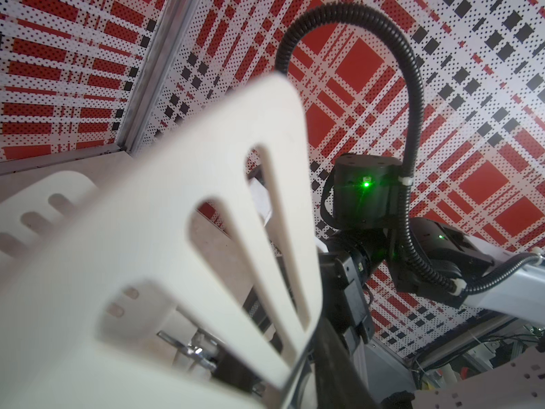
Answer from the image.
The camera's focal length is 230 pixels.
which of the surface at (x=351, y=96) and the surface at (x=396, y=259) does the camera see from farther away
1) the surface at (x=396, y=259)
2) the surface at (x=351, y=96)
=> 2
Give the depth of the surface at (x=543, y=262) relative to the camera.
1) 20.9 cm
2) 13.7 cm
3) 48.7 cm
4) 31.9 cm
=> 1
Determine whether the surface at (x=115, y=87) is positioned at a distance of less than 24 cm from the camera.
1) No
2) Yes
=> 1
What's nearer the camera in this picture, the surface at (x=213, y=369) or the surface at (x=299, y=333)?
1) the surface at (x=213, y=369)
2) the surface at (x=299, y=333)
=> 2
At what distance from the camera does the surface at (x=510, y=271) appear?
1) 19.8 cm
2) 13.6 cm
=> 1
